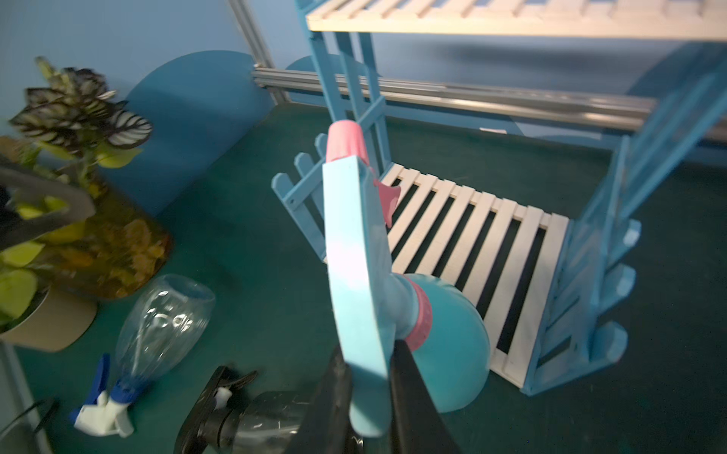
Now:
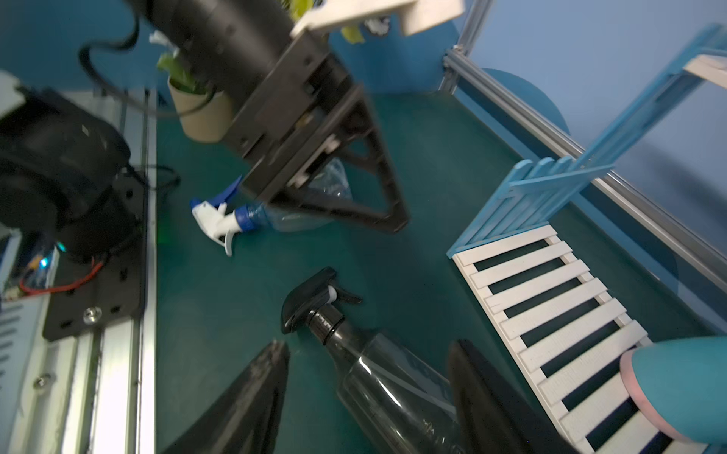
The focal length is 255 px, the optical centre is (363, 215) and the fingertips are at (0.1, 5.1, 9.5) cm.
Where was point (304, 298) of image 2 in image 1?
[190, 425]
